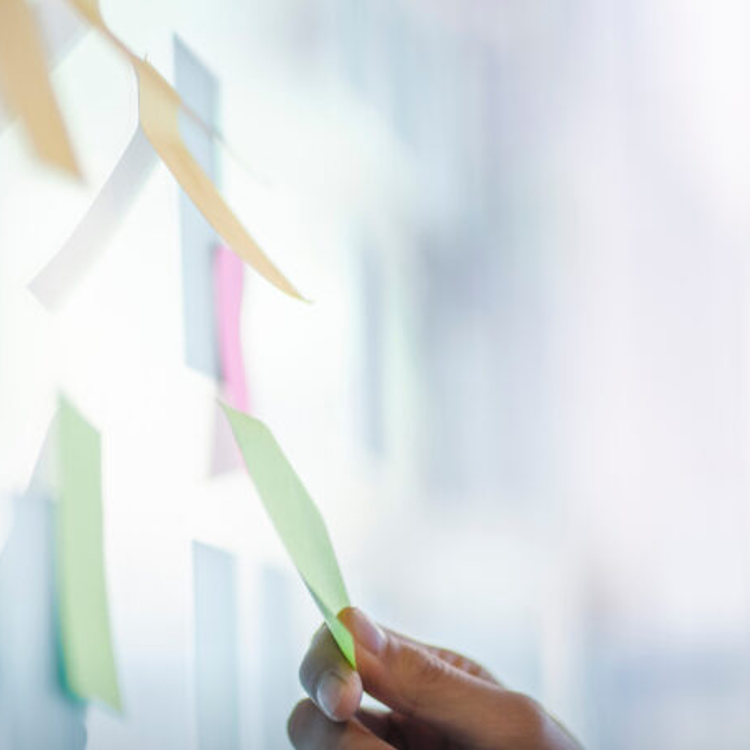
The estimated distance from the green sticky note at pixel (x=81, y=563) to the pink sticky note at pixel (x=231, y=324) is 8.6 cm.
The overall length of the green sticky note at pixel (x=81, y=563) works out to 8.1 cm.
